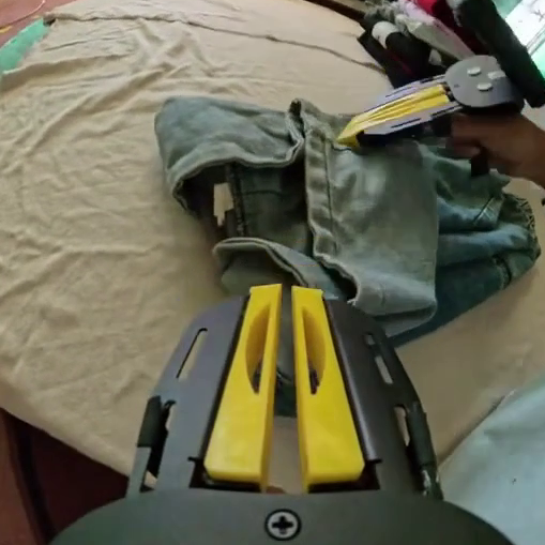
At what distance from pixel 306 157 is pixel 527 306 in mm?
524

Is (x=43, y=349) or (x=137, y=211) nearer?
(x=43, y=349)

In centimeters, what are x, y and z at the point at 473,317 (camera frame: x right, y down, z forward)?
(29.9, 6.3, 38.2)

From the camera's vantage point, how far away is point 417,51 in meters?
0.583

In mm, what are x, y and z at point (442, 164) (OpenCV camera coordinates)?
(273, -179, 425)

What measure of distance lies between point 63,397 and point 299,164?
0.315 meters

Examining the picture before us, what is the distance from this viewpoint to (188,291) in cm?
27.5

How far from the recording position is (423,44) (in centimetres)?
56.8

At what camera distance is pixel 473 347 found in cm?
35.6

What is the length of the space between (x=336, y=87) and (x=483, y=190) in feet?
1.211

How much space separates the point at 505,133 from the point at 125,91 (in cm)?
48.7

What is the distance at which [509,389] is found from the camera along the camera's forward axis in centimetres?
34.8

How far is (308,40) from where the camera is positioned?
68.0cm

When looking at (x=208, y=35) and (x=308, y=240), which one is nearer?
(x=308, y=240)

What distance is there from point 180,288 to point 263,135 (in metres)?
0.187

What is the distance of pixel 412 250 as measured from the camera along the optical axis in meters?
0.306

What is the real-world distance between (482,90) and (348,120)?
0.162 metres

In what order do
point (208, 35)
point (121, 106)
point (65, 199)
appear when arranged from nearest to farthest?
point (65, 199) < point (121, 106) < point (208, 35)

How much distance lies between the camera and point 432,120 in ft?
0.818

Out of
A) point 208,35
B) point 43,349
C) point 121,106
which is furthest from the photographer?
point 208,35

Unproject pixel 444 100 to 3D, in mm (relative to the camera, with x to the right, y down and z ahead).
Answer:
(170, -176, 245)

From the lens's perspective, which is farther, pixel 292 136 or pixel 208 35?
pixel 208 35

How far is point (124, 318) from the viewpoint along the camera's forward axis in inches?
9.66
